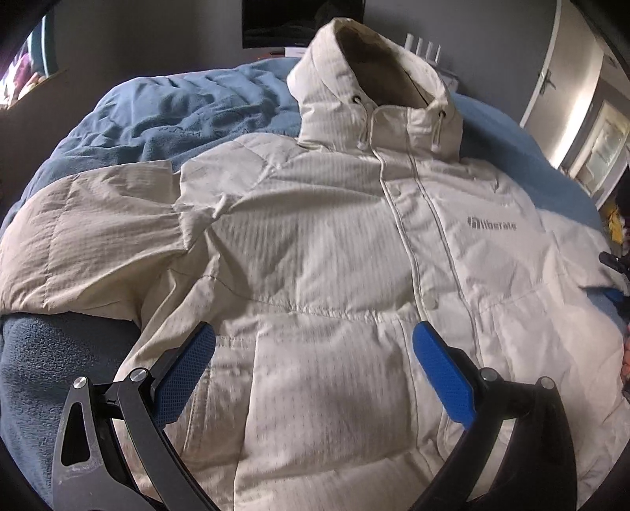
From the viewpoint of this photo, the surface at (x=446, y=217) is 0.271 m away.
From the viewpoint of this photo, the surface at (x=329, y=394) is 0.136 m away.
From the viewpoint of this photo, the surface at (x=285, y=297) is 0.203 m away.
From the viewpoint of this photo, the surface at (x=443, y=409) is 0.138 m away.
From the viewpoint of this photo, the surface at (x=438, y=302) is 0.208 m away.
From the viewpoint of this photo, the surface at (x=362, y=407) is 0.133 m away.
